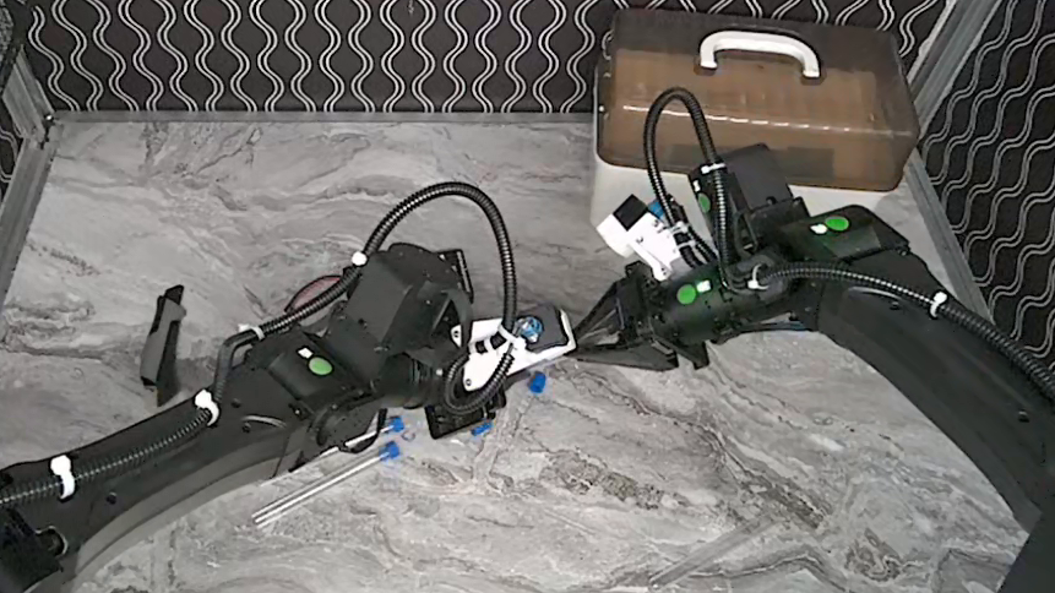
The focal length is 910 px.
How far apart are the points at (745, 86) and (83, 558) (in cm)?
77.7
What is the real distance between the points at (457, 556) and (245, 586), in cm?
20.1
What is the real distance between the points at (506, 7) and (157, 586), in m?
0.76
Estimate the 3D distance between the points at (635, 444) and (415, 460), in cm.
22.7
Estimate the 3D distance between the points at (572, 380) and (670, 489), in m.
0.15
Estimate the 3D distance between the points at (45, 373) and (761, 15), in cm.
95.0
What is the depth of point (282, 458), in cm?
57.3
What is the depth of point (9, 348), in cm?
101.2
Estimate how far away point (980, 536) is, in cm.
88.4
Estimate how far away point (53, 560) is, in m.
0.44
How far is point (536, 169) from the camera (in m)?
1.18
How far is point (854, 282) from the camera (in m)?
0.57
